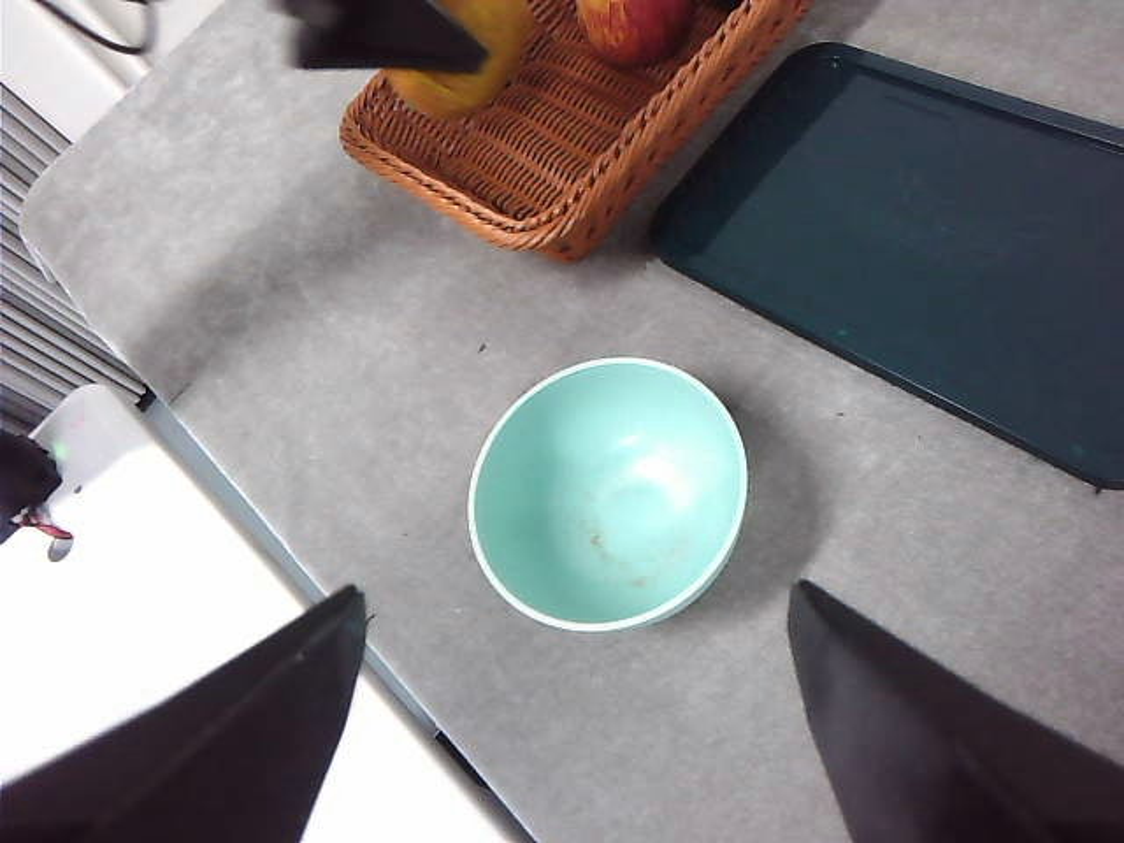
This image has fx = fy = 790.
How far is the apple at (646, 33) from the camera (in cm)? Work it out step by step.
Physical size ≈ 5.8 cm
Edge pixels: (585, 33), (685, 33)
Apparent size = 685 - 585 = 100 px
Depth = focal length × physical size / apparent size = 790 × 5.8 / 100 = 45.8 cm
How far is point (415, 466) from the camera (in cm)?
42.9
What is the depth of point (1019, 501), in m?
0.32
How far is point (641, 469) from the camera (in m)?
0.38
